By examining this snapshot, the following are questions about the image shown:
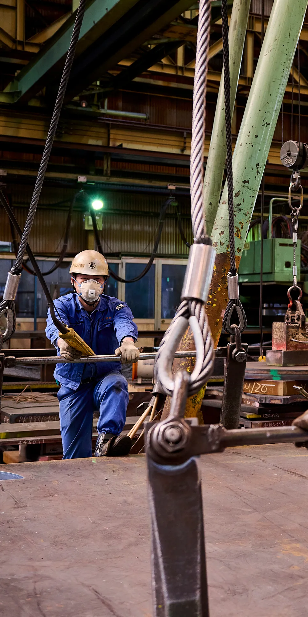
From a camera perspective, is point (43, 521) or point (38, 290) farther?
point (38, 290)

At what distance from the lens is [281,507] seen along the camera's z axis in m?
2.00

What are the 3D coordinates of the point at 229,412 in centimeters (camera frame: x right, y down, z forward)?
(38, 53, 279)

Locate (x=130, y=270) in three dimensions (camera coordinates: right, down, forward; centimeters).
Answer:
(-48, -76, 1109)

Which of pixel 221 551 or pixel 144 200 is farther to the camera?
pixel 144 200

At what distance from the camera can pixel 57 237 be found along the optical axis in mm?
11828

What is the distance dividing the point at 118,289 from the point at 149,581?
32.1 feet

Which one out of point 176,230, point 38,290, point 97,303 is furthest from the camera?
point 176,230

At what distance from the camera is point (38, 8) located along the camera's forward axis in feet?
34.9

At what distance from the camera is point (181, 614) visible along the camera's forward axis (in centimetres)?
88

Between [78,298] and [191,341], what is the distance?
38.1 inches

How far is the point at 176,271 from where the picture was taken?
11539 millimetres

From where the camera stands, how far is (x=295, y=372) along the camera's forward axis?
4.59m

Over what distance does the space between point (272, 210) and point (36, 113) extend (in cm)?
566

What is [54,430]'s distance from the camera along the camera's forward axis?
15.4 feet

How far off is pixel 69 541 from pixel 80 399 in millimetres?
2004

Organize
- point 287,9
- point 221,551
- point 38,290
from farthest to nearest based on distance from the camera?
point 38,290, point 287,9, point 221,551

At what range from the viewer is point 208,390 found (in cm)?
520

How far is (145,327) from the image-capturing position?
11.4m

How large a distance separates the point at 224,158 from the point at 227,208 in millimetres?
530

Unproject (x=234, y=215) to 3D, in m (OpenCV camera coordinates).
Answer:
(0.46, -0.53, 3.13)

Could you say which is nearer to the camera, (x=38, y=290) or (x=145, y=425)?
(x=145, y=425)

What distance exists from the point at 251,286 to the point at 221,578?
27.8 ft
